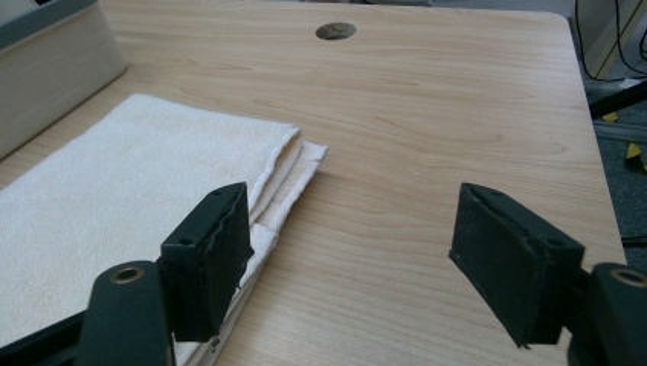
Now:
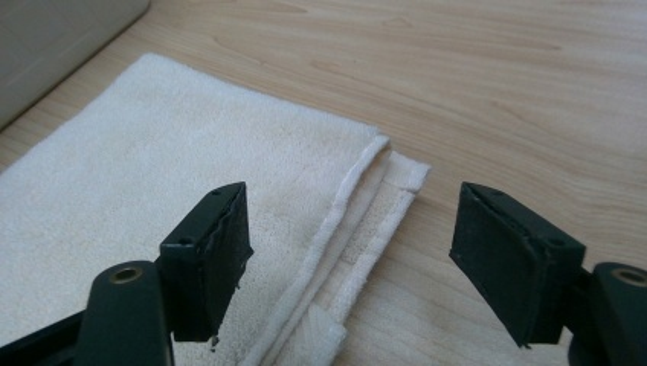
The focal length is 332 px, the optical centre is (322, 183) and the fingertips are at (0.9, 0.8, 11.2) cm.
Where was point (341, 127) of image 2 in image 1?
[270, 126]
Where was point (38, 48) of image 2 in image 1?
[39, 97]
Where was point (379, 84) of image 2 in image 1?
[301, 111]
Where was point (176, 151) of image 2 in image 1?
[160, 149]
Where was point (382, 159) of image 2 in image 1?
[296, 143]
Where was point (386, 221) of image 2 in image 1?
[301, 178]
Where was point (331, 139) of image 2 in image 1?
[265, 133]
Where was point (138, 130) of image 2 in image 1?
[132, 138]
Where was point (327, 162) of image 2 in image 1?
[262, 145]
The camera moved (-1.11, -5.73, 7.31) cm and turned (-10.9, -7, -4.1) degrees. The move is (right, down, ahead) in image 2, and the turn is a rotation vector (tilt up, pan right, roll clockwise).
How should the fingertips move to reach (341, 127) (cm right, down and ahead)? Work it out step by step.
Match in image 1: (270, 126)
Lens distortion: small
With the camera's turn undone = (270, 126) rotated by (10.9, 7, 4.1) degrees = (316, 57)
Disparity in y = 57 - 127 = -70 px
Pixels from centre = 57 - 183 = -126 px
Depth = (focal length * move down - pixels from centre * move ahead) / disparity = (332 * (-5.73) - (-126) * 7.31) / (-70) = (-1902.36 - (-921.06)) / (-70) = -981.3 / (-70) = 14.0 cm
Right of the camera = (x - centre x) * depth / focal length = (341 - 322) * 14.0 / 332 = 0.8 cm
Down from the camera = (y - centre y) * depth / focal length = (127 - 183) * 14.0 / 332 = -2.4 cm
Offset = (right, down, depth) - fingertips = (0.8, -2.4, 14.0) - (0.9, 0.8, 11.2) = (-0.1, -3.2, 2.8) cm
Would closing now pinch that exact spot? no
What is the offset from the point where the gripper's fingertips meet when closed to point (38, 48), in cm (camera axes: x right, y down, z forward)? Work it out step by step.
Match in image 1: (39, 97)
Lens distortion: small
With the camera's turn undone = (39, 97) rotated by (10.9, 7, 4.1) degrees = (94, 18)
Disparity in x = 94 - 38 = 56 px
Pixels from centre = 94 - 322 = -228 px
Depth = (focal length * move right - pixels from centre * move ahead) / disparity = (332 * (-1.11) - (-228) * 7.31) / 56 = (-368.52 - (-1666.68)) / 56 = 1298.16 / 56 = 23.2 cm
Right of the camera: about -20.0 cm
Down from the camera: about -9.6 cm
Offset = (right, down, depth) - fingertips = (-20.0, -9.6, 23.2) - (0.9, 0.8, 11.2) = (-20.9, -10.4, 12.0) cm
Would closing now pinch that exact spot? no
